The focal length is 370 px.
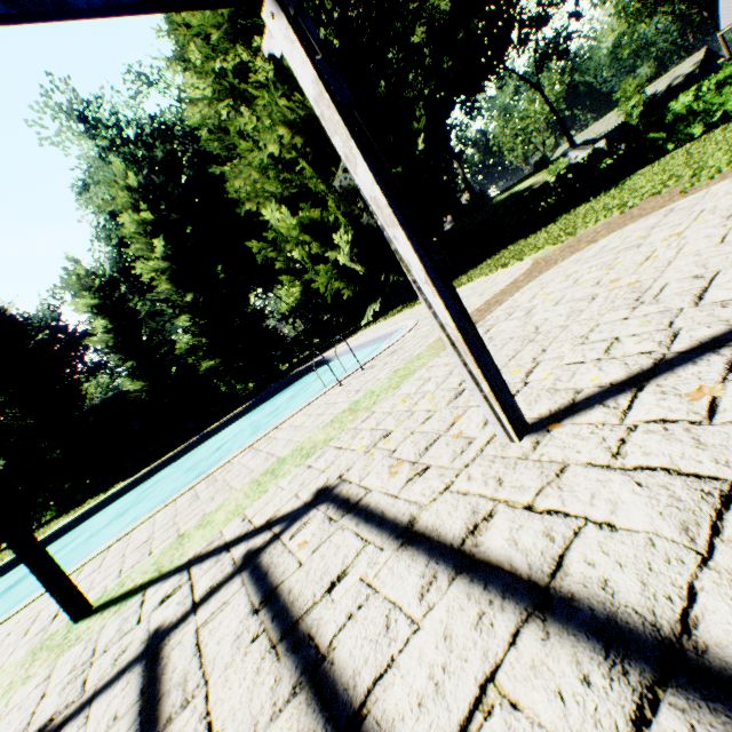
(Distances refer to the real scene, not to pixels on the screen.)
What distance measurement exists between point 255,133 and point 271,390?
1291 centimetres

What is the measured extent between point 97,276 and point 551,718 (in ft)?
90.8

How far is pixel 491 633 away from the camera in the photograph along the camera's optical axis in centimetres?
141

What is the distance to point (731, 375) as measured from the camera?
1947 mm

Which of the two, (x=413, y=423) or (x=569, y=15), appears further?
(x=569, y=15)

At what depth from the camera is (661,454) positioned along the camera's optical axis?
5.68 ft

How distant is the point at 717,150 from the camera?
28.7 ft

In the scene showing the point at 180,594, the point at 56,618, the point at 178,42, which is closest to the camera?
the point at 180,594

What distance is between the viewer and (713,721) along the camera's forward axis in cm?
91

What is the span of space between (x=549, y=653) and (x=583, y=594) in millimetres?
253

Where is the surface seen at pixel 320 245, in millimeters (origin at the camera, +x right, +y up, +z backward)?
(-2407, 6429, -19500)

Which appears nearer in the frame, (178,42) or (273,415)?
(273,415)

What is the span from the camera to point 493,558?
172 cm

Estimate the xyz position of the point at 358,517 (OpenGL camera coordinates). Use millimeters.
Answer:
(-55, -1118, -2701)

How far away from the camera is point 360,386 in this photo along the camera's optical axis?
6.96 meters

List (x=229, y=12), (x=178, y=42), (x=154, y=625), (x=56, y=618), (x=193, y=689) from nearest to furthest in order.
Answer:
(x=193, y=689)
(x=154, y=625)
(x=56, y=618)
(x=229, y=12)
(x=178, y=42)

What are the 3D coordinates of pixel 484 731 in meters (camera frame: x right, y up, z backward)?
(0.37, -1.14, -1.15)

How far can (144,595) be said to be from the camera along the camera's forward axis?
11.7 feet

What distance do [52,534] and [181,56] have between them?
82.1 feet

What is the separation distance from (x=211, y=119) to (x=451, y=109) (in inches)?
1429

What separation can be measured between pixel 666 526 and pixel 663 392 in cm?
101

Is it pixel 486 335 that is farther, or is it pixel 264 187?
pixel 264 187

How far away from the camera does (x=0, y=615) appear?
12.5 metres
